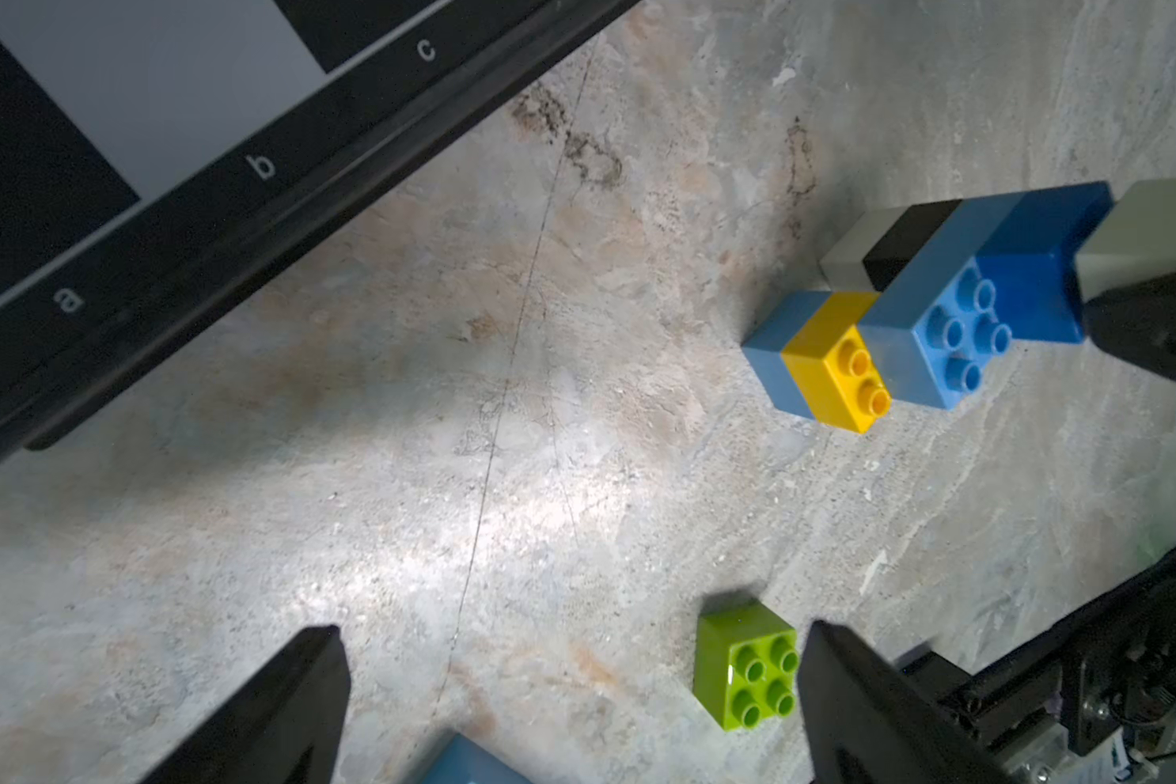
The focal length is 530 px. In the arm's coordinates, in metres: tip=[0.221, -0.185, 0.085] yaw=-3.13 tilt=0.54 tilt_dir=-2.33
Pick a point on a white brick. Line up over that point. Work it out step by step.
White brick: at (1161, 234)
Going straight down, the gripper lands at: (475, 497)
Error right in the image ≈ 0.165 m
Error up in the image ≈ 0.073 m
Image right, in the arm's axes = (cos(yaw), sin(yaw)) = (cos(-3.13), sin(-3.13)) = (-1.000, -0.012)
Image up, in the arm's axes = (-sin(yaw), cos(yaw)) = (0.012, -1.000)
Move = error right × image right + error up × image up = 0.165 × (-1.000, -0.012) + 0.073 × (0.012, -1.000) = (-0.164, -0.075) m
Target = tip + move = (0.221, -0.185) + (-0.164, -0.075) = (0.057, -0.260) m
Distance to move = √((-0.164)² + (-0.075)²) = 0.180 m
Lined up already (within 0.02 m)? 0.180 ≥ 0.02, so no
